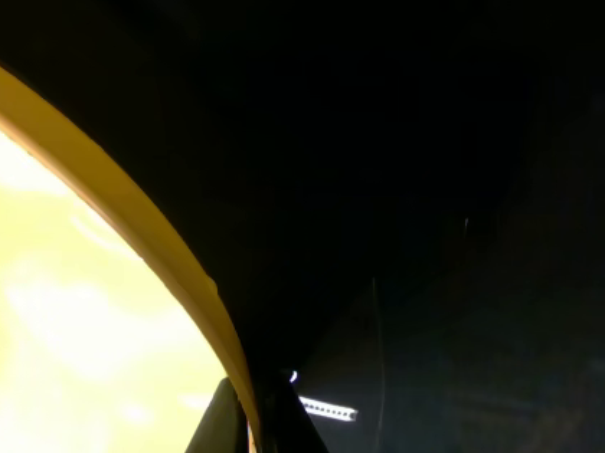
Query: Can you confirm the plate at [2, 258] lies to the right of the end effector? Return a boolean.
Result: false
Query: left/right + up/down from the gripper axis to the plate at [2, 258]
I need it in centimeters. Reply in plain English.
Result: The in-plane displacement from the gripper axis to the plate at [2, 258] amounts to 5.0 centimeters left and 2.7 centimeters up.
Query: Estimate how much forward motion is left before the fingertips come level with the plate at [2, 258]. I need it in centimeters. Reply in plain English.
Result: Moving straight along its axis, the tool tip reaches the level of the plate at [2, 258] after 1.5 centimeters.
